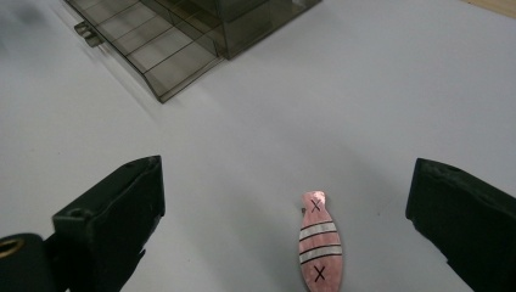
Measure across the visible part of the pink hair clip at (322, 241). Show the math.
Actual size ~ 2.2 cm
Edge pixels: (299, 241), (340, 241)
Apparent size = 340 - 299 = 41 px
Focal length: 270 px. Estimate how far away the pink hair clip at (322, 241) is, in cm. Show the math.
Depth = focal length * actual size / apparent size = 270 * 2.2 / 41 = 14.5 cm
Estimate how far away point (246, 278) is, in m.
0.142
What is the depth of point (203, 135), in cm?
19.5
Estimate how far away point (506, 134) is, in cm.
18.0
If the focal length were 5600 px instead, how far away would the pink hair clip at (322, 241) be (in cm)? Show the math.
Depth = focal length * actual size / apparent size = 5600 * 2.2 / 41 = 300.5 cm
